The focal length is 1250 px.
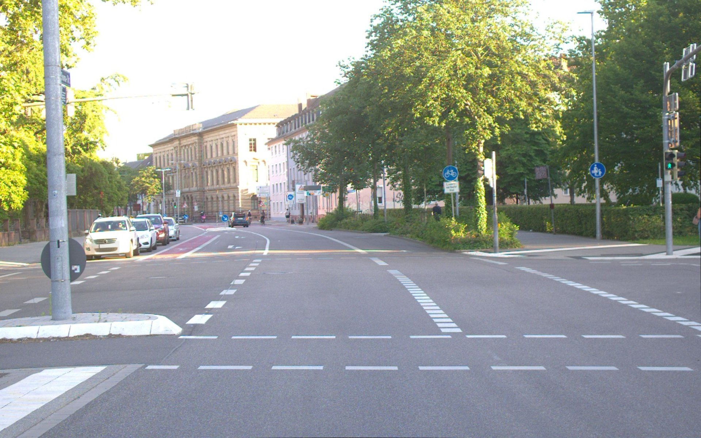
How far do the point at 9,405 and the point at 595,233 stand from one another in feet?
142

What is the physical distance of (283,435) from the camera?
8515 mm

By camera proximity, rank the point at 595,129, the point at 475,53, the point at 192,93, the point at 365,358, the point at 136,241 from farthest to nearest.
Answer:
the point at 595,129, the point at 136,241, the point at 475,53, the point at 192,93, the point at 365,358

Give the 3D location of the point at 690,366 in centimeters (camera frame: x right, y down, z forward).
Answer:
(342, 151, 1251)

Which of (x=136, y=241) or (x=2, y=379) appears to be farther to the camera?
(x=136, y=241)

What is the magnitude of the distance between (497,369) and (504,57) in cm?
3274

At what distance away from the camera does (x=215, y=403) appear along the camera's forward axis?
10.0 meters

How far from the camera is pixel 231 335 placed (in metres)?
15.4

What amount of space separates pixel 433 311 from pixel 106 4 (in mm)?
24680

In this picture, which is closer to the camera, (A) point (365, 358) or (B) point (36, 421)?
(B) point (36, 421)

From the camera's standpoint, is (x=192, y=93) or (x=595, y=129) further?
(x=595, y=129)

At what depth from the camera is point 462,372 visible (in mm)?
11954

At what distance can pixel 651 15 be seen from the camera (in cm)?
5321

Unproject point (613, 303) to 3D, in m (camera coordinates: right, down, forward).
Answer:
(4.33, 1.43, 20.40)

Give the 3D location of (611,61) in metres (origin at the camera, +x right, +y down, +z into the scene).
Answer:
(11.54, -6.69, 54.88)

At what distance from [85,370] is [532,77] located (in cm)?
3369

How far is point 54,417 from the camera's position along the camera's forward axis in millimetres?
9242

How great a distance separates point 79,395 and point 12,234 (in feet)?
196

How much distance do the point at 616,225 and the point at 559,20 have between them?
33.6 feet

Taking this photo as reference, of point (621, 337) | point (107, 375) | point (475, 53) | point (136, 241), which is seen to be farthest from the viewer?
point (136, 241)

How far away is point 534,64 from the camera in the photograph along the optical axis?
4171 cm

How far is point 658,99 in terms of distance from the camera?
148ft

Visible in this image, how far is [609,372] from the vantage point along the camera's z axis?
1190 cm
